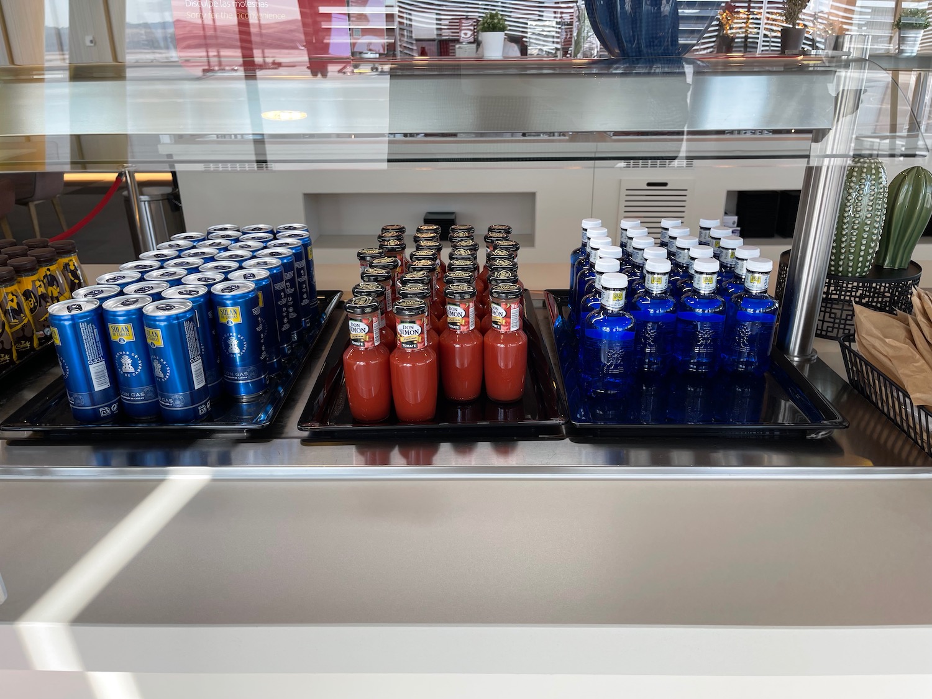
Quick one: the glass juice bottle at (366, 363) nearer the lens than the black wire basket at (858, 292)?
Yes
Can you tell how far the blue aluminum can at (85, 359) is from the camera?
98 centimeters
How far away from the viewer does the black serving tray at (694, 398) sit?
105 centimeters
Estimate how far from the lens the spot at (889, 291) is.
120 centimeters
